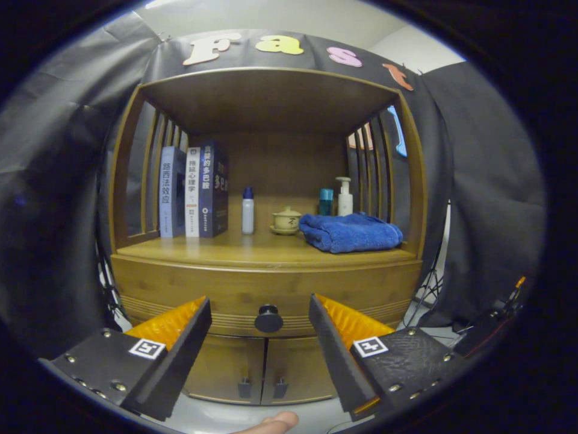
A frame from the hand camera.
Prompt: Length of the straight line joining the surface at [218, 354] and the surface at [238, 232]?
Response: 398 millimeters

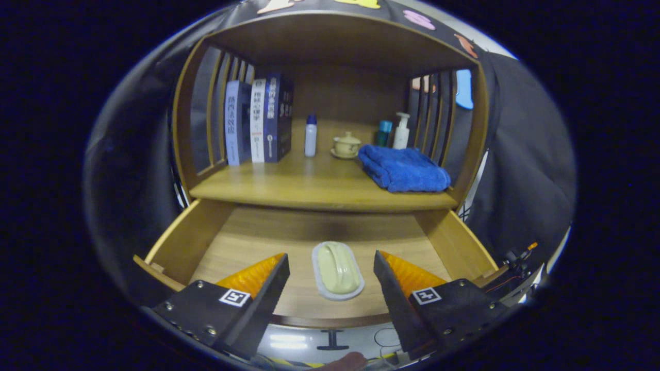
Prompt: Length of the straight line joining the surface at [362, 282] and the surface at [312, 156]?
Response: 371 millimeters

